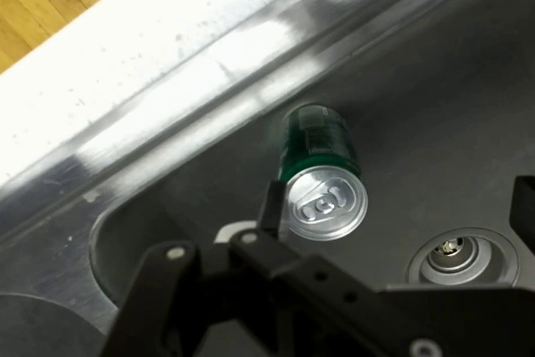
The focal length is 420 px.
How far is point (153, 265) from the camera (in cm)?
10.4
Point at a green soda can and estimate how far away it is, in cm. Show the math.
Position in the image: (326, 197)
Opposite edges: (279, 176), (359, 169)
Span in pixels = sqrt((359 - 279)^2 + (176 - 169)^2) = 80 px
Actual span: about 4.9 cm
Distance = focal length * actual span / span in pixels = 420 * 4.9 / 80 = 25.7 cm
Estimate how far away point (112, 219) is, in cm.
23.8
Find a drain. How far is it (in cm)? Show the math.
Position in the image: (468, 255)
Opposite edges: (413, 257), (517, 255)
Span in pixels = sqrt((517 - 413)^2 + (257 - 255)^2) = 104 px
Actual span: about 10.3 cm
Distance = focal length * actual span / span in pixels = 420 * 10.3 / 104 = 41.6 cm
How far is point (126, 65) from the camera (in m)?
0.193
